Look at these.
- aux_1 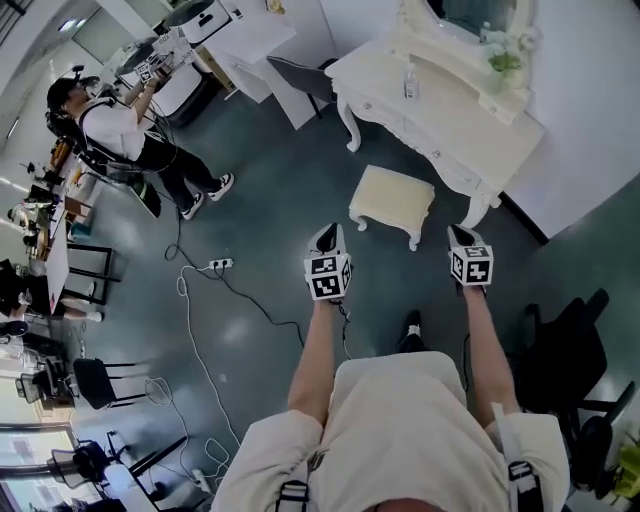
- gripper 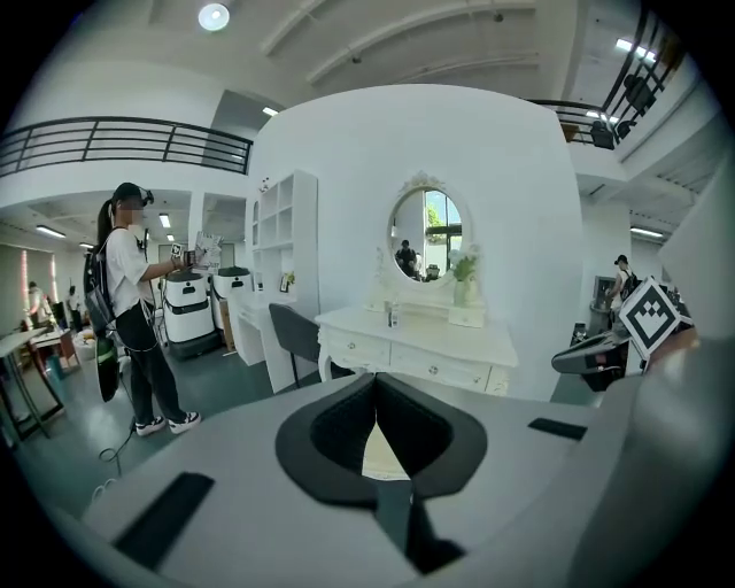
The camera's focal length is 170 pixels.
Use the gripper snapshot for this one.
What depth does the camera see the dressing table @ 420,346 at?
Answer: The camera is separated from the dressing table @ 420,346 by 0.63 m.
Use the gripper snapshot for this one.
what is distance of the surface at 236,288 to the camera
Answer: Seen from the camera, the surface at 236,288 lies at a depth of 2.03 m.
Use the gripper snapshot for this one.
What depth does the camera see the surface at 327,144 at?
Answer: The distance between the camera and the surface at 327,144 comes out to 1.33 m.
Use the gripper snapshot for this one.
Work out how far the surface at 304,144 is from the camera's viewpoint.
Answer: The estimated depth of the surface at 304,144 from the camera is 1.51 m.
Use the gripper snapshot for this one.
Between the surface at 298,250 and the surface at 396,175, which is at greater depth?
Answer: Of the surface at 298,250 and the surface at 396,175, the more remote from the camera is the surface at 298,250.
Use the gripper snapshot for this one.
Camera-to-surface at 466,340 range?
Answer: The surface at 466,340 has a depth from the camera of 0.64 m.
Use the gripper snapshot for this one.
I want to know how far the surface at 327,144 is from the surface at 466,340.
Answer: The surface at 466,340 lies at a distance from the surface at 327,144 of about 1.92 m.
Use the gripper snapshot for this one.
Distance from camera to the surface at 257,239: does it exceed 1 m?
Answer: Yes
